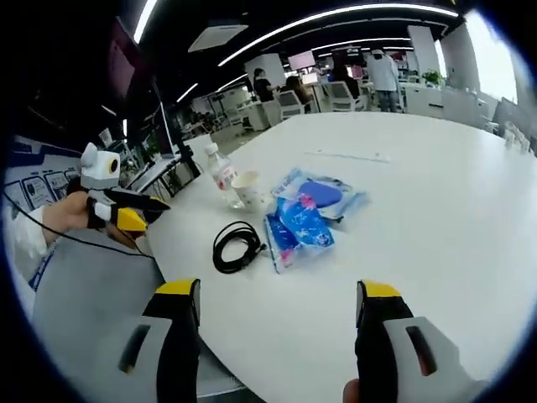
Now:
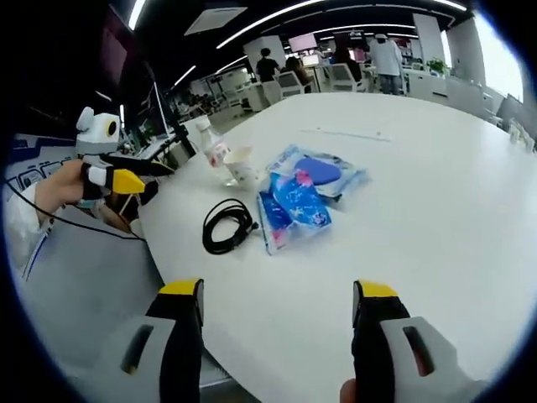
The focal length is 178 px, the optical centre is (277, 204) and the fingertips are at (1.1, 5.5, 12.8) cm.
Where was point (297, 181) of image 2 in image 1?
[301, 205]
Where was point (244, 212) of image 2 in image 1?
[253, 234]
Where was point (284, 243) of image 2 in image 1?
[291, 263]
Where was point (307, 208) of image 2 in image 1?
[312, 230]
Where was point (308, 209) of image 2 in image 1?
[312, 230]
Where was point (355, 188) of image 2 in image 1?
[356, 210]
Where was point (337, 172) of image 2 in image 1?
[338, 194]
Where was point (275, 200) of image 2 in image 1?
[282, 223]
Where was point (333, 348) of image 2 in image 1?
[336, 360]
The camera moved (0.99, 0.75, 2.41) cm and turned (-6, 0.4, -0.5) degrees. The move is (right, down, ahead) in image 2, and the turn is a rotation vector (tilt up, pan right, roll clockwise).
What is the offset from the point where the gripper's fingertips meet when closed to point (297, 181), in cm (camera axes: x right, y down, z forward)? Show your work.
Same point in image 1: (301, 205)
Lens distortion: small
With the camera's turn undone = (301, 205) rotated by (6, -0.4, 0.5) degrees = (300, 187)
Parallax in y = 187 - 181 = 6 px, too small to triangulate
Estimated depth ≈ 31.6 cm
Right of the camera = (x - centre x) · depth / focal length = (297 - 277) · 31.6 / 178 = 3.6 cm
Down from the camera = (y - centre y) · depth / focal length = (181 - 204) · 31.6 / 178 = -4.1 cm
From the fingertips = (right, down, depth) - fingertips = (3.6, -4.1, 31.6) - (1.1, 5.5, 12.8) = (2.5, -9.6, 18.8) cm
If I closed now, would that point be between the fingertips? no
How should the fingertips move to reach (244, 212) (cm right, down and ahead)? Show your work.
Same point in image 1: (253, 234)
Lens distortion: small
With the camera's turn undone = (253, 234) rotated by (6, -0.4, 0.5) degrees = (252, 215)
Parallax in x = 252 - 244 = 8 px, too small to triangulate
Estimated depth ≈ 32.7 cm
Right of the camera = (x - centre x) · depth / focal length = (244 - 277) · 32.7 / 178 = -6.1 cm
Down from the camera = (y - centre y) · depth / focal length = (212 - 204) · 32.7 / 178 = 1.5 cm
From the fingertips = (right, down, depth) - fingertips = (-6.1, 1.5, 32.7) - (1.1, 5.5, 12.8) = (-7.2, -4.0, 19.9) cm
If I closed now, would that point be between the fingertips? no
